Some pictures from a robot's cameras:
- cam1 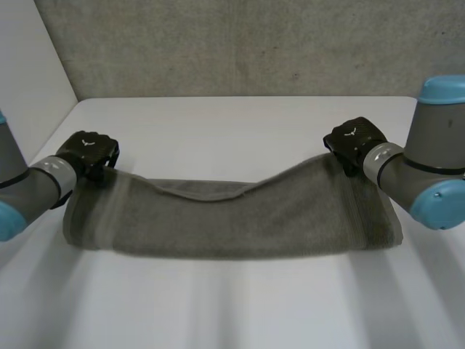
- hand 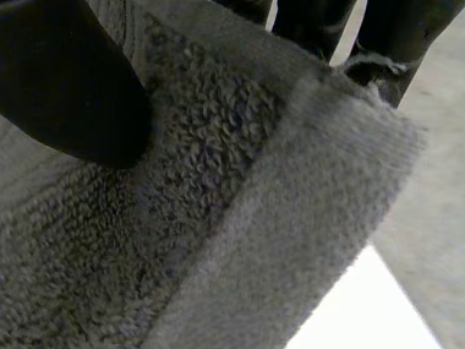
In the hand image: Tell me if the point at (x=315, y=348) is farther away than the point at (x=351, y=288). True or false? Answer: false
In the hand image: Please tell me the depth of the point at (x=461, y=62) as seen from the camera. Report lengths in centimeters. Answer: 53.4 cm
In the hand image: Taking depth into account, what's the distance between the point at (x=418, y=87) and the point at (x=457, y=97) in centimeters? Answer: 4.0 cm
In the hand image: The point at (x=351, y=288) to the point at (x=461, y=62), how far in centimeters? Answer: 26.1 cm
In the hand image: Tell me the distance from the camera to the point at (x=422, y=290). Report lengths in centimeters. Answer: 57.7 cm
